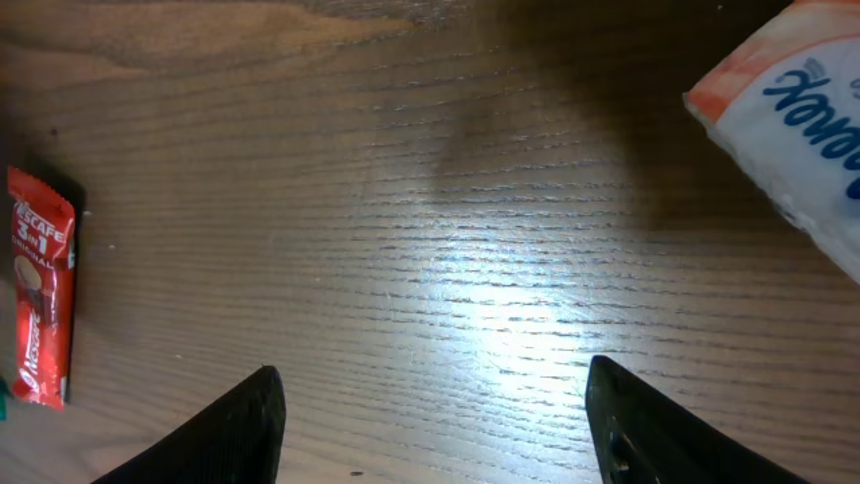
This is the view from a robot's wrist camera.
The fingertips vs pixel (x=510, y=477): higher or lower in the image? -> Higher.
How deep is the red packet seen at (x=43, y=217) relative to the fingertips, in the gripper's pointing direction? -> About 10.5 centimeters.
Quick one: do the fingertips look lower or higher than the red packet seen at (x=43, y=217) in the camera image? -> Lower.
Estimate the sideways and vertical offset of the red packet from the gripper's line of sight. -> Left by 17.0 centimeters, then up by 0.1 centimeters.
